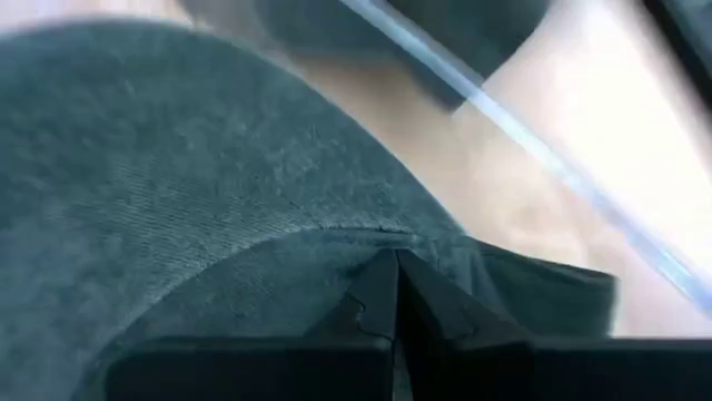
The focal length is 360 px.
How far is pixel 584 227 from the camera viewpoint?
0.21 meters

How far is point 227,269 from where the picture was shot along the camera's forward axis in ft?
0.32

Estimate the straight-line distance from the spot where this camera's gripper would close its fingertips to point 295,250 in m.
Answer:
0.03

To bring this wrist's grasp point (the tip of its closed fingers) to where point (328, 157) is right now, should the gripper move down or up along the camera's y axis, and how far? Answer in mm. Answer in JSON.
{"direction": "up", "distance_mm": 33}

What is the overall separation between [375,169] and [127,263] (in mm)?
75

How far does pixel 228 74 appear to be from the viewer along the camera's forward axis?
0.367 feet

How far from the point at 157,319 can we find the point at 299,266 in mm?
39

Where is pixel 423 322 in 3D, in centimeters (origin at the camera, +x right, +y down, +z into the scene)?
(1.3, 2.4, 7.3)

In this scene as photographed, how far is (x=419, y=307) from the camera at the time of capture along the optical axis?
75 mm

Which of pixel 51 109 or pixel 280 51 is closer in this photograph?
pixel 51 109

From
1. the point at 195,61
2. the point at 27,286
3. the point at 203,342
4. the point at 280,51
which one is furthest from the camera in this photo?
the point at 280,51

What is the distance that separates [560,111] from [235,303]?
0.757 feet

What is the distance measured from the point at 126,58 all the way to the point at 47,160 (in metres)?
0.04

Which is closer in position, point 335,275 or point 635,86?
point 335,275

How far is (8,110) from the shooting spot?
9.2cm

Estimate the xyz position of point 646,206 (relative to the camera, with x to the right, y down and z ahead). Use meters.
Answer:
(0.188, 0.002, 0.231)

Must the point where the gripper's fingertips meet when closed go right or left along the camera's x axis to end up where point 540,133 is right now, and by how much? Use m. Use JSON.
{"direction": "right", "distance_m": 0.104}

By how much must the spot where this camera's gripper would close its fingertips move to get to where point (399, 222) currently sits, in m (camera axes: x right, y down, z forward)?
(0.003, -0.012, 0.003)

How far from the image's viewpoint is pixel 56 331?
0.09m

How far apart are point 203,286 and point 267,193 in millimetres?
31

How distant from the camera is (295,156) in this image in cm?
11.2

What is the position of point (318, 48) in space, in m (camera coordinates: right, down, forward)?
(-0.021, -0.083, 0.194)

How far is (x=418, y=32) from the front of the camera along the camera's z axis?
0.710 ft

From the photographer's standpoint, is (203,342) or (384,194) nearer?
(203,342)

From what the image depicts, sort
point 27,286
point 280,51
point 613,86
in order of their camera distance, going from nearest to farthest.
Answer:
point 27,286 < point 280,51 < point 613,86

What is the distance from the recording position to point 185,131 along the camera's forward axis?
0.343 feet

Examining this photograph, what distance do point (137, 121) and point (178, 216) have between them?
30mm
